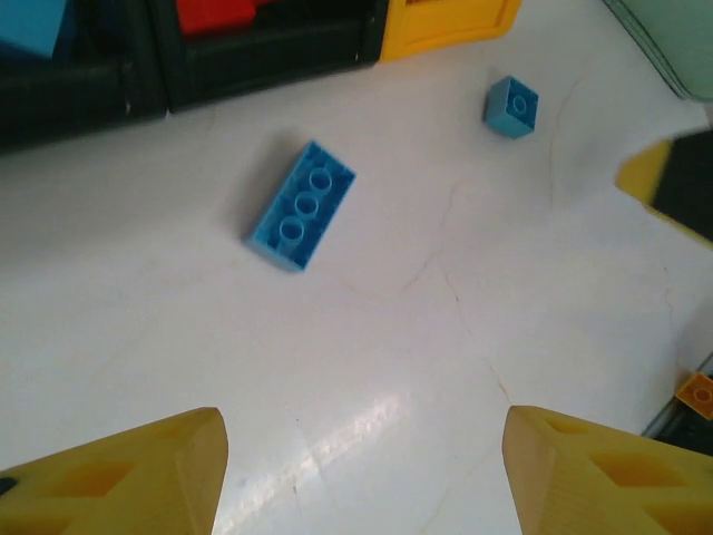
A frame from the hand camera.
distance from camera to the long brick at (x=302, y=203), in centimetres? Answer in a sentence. I'd say 23.1 cm.
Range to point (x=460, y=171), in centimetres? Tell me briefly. Maybe 31.0 cm.
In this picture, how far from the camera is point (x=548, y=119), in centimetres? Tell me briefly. 36.3 cm from the camera.
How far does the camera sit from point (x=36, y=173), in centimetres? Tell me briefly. 19.0 cm from the camera.
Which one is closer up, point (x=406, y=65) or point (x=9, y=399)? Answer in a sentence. Point (x=9, y=399) is closer to the camera.
